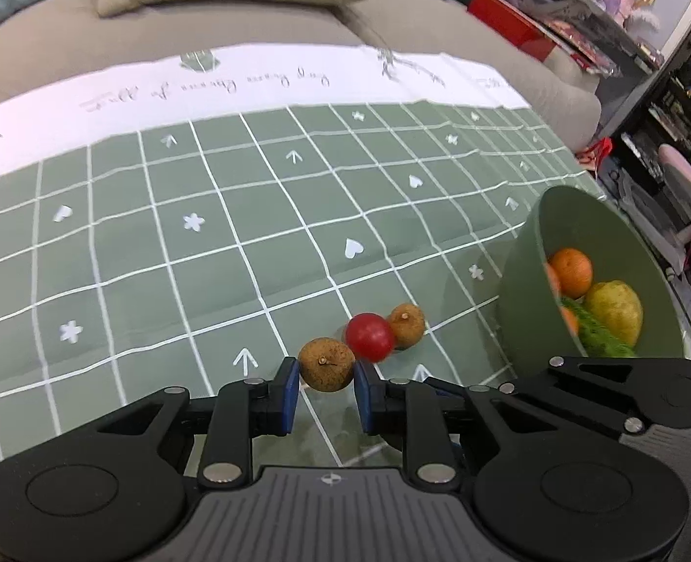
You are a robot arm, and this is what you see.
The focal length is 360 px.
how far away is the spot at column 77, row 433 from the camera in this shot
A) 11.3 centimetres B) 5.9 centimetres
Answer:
B)
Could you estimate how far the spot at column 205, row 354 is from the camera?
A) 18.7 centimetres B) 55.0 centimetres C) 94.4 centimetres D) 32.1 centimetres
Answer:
A)
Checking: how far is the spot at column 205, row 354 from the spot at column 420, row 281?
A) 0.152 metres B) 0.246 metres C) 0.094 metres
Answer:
A)
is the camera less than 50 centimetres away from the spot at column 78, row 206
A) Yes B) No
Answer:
A)
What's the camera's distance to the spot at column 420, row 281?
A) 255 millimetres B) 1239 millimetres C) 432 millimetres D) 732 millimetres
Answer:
A)
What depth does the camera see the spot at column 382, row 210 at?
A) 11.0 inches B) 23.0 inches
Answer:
A)
